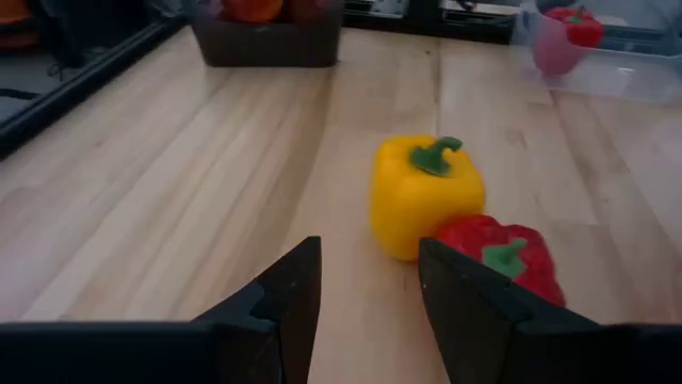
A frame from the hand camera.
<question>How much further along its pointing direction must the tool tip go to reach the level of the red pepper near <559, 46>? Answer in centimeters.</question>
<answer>32 centimeters from the fingertips.</answer>
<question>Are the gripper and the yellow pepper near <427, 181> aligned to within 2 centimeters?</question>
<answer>No.</answer>
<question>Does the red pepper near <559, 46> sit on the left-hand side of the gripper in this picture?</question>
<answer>No.</answer>
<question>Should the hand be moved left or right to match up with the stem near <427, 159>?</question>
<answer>Confirmed: right.</answer>
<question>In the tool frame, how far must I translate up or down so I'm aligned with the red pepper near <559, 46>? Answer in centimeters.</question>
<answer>You'd move 8 centimeters up.</answer>
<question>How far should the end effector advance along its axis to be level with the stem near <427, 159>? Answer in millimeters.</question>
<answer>About 110 millimeters.</answer>
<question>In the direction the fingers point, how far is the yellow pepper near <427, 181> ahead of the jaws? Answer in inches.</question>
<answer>Still 4 inches.</answer>
